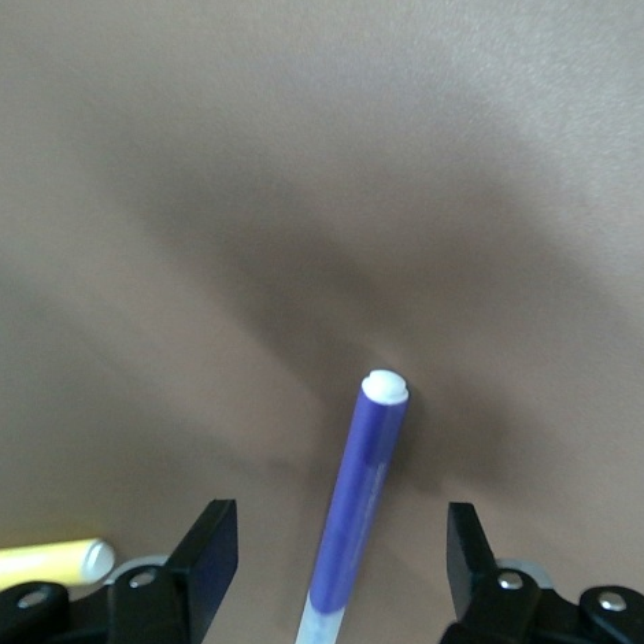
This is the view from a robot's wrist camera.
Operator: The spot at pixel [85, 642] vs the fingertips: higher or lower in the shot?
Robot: lower
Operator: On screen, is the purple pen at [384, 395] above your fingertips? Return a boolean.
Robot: true
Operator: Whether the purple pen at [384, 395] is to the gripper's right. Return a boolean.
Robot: true
